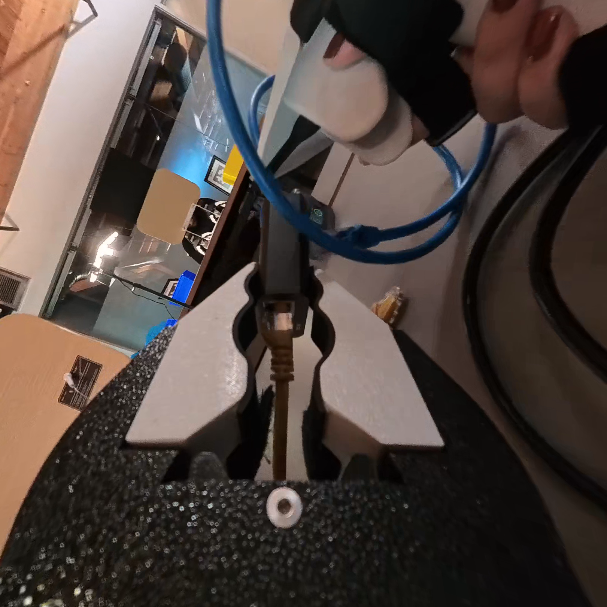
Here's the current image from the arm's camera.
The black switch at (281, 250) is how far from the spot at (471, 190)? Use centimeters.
~13.5 centimeters.

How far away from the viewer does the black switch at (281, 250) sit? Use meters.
~0.121 meters.

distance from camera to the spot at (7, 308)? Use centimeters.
~313.7 centimeters.

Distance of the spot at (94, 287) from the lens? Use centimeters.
~353.8 centimeters.

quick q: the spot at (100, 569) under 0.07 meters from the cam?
Yes.

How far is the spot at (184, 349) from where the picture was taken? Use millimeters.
~83 millimeters.

